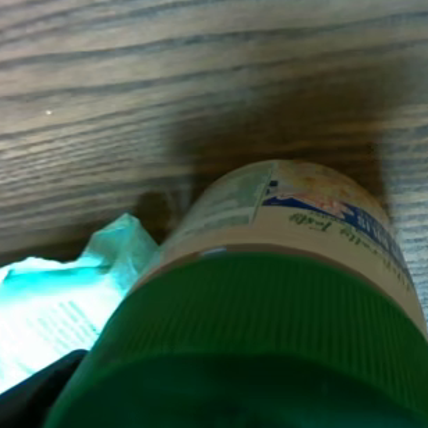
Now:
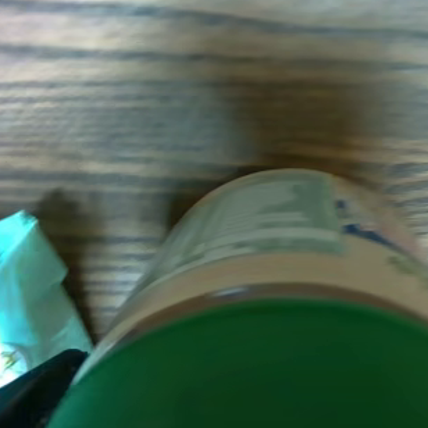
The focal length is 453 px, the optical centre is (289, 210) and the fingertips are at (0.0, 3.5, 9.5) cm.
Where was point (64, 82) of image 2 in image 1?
[139, 108]
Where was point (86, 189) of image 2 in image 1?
[169, 189]
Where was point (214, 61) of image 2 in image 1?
[252, 69]
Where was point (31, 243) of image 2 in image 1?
[139, 236]
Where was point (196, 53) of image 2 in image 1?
[237, 65]
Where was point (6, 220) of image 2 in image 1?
[116, 222]
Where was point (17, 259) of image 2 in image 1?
[131, 248]
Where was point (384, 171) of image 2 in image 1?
[408, 134]
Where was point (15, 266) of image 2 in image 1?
[131, 254]
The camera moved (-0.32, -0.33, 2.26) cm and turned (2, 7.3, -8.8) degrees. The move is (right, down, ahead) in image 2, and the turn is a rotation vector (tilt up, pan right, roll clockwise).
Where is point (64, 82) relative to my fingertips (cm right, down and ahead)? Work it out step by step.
Same point in image 1: (139, 108)
Lens distortion: small
Without the rotation = (139, 108) rotated by (-2, -7.3, 8.8) degrees = (91, 93)
Parallax in x = 91 - 64 = 27 px
Pixels from centre = 91 - 289 = -198 px
Depth = (focal length * move right - pixels from centre * move ahead) / parallax = (453 * (-0.32) - (-198) * 2.26) / 27 = (-144.96 - (-447.48)) / 27 = 302.52 / 27 = 11.2 cm
Right of the camera = (x - centre x) * depth / focal length = (64 - 289) * 11.2 / 453 = -5.6 cm
Down from the camera = (y - centre y) * depth / focal length = (82 - 210) * 11.2 / 453 = -3.2 cm
Offset = (right, down, depth) - fingertips = (-5.6, -3.2, 11.2) - (0.0, 3.5, 9.5) = (-5.6, -6.7, 1.7) cm
Is that point where the fingertips would close? no
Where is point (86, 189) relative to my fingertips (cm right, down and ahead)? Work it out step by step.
Same point in image 1: (169, 189)
Lens distortion: small
Without the rotation = (169, 189) rotated by (-2, -7.3, 8.8) degrees = (109, 181)
Parallax in x = 109 - 86 = 23 px
Pixels from centre = 109 - 289 = -180 px
Depth = (focal length * move right - pixels from centre * move ahead) / parallax = (453 * (-0.32) - (-180) * 2.26) / 23 = (-144.96 - (-406.8)) / 23 = 261.84 / 23 = 11.4 cm
Right of the camera = (x - centre x) * depth / focal length = (86 - 289) * 11.4 / 453 = -5.1 cm
Down from the camera = (y - centre y) * depth / focal length = (189 - 210) * 11.4 / 453 = -0.5 cm
Offset = (right, down, depth) - fingertips = (-5.1, -0.5, 11.4) - (0.0, 3.5, 9.5) = (-5.1, -4.0, 1.9) cm
Is that point where the fingertips would close? no
